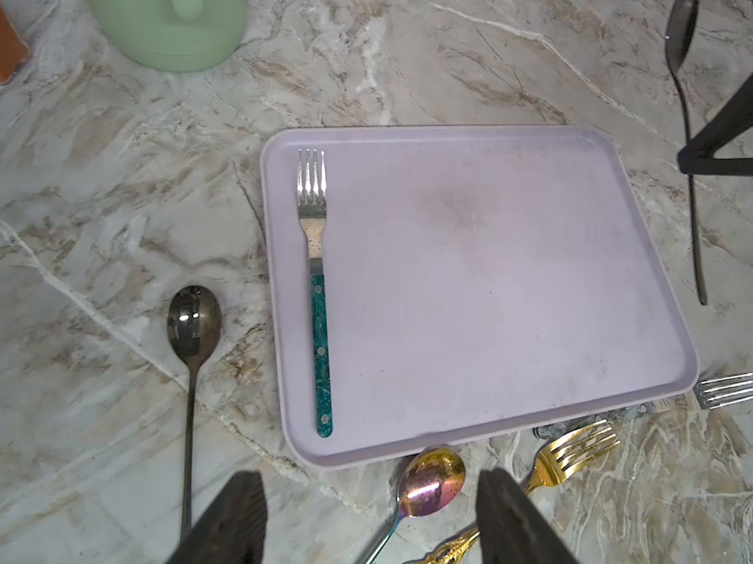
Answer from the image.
fingertips to the lilac tray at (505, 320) under 20 inches?
Options: No | Yes
Yes

For the next grasp on the teal-handled fork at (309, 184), shift left or shift right?
Options: left | right
left

How far must you still advance to be level with the teal-handled fork?
Options: 21.4 inches | 11.4 inches | 3.2 inches | 6.1 inches
11.4 inches

